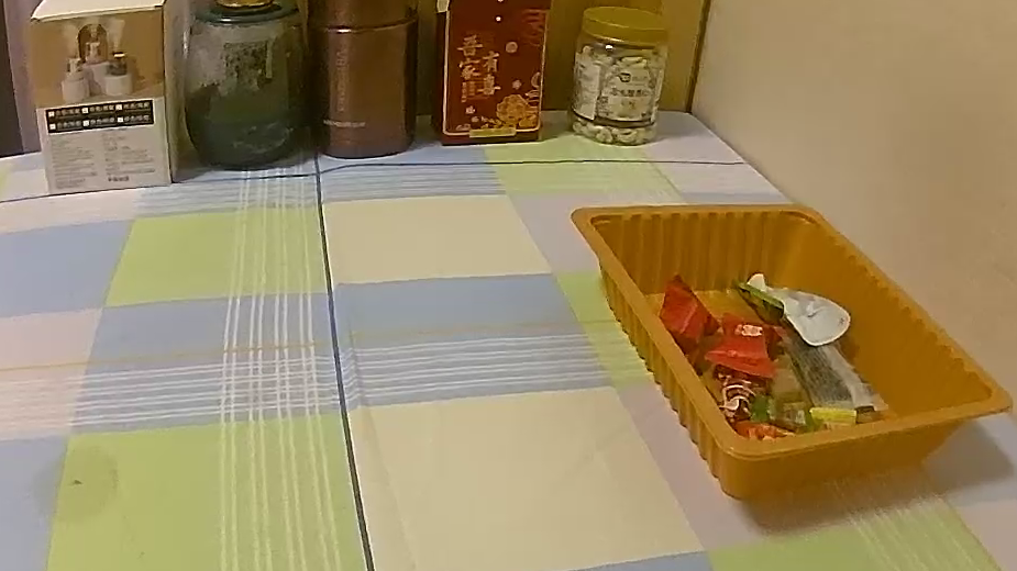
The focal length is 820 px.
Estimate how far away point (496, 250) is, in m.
0.669
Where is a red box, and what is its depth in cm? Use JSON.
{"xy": [495, 66], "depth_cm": 78.2}
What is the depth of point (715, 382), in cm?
54.4
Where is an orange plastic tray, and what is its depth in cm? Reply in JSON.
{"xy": [962, 368], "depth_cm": 48.8}
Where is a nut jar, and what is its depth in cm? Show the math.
Pixel: (621, 77)
Opposite edges: (574, 70), (663, 81)
Size in pixels = sqrt((663 - 574)^2 + (81 - 70)^2) = 90 px
True size ≈ 9.6 cm
Depth = focal length * true size / size in pixels = 820 * 9.6 / 90 = 87.5 cm
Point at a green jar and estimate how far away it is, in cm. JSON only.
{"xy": [244, 82], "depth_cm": 70.0}
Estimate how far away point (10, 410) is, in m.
0.456
